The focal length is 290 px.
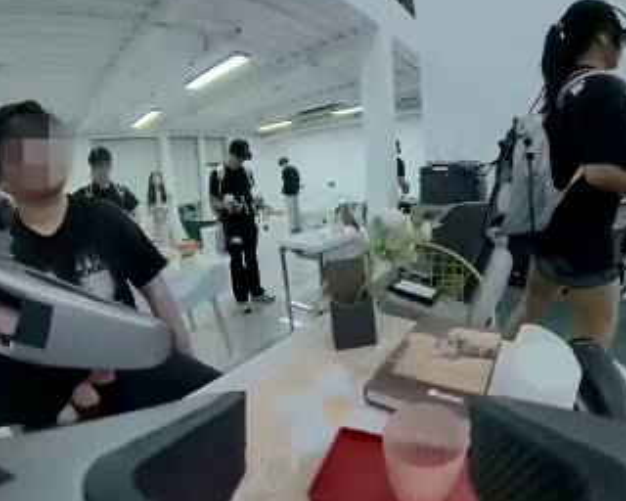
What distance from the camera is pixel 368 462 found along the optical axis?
294mm

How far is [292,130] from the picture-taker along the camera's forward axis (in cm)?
519.7

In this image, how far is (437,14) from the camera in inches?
99.73

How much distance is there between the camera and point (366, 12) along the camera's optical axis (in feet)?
6.872

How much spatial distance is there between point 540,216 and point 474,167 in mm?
1787

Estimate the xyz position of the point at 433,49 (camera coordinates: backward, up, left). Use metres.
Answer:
(-2.677, 2.217, -1.261)

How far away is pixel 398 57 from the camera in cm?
304.6

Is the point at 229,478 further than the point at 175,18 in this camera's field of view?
No

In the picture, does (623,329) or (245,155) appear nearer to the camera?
(623,329)

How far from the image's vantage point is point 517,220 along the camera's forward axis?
0.760 m

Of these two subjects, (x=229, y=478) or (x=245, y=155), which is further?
(x=245, y=155)

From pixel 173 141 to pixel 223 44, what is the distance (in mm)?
2723

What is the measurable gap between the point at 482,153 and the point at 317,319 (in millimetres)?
2808

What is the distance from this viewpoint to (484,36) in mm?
2282

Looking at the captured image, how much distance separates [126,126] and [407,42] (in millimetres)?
4587

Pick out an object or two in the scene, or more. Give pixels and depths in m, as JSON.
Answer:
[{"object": "cup", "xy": [427, 456], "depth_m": 0.214}]

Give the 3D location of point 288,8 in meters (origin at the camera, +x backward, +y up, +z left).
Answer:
(-2.239, 2.177, 0.283)

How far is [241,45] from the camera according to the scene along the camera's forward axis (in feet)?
9.288
